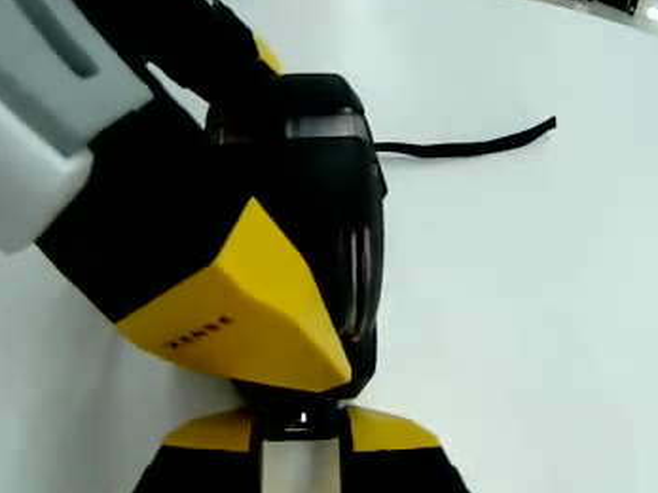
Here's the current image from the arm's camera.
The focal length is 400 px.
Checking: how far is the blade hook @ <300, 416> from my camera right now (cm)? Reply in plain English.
The distance between the lens and the blade hook @ <300, 416> is 11.2 cm.

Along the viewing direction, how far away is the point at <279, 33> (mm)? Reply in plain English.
In camera coordinates, the point at <279, 33> has a depth of 308 mm.

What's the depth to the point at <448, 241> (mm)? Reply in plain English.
From where the picture was taken, the point at <448, 241> is about 175 mm away.

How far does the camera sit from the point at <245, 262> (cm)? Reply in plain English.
The point at <245, 262> lies at roughly 6.0 cm from the camera.

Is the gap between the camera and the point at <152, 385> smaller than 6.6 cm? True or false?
false

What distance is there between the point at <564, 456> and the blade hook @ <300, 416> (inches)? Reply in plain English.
The straight-line distance between the point at <564, 456> and the blade hook @ <300, 416> is 3.9 in.

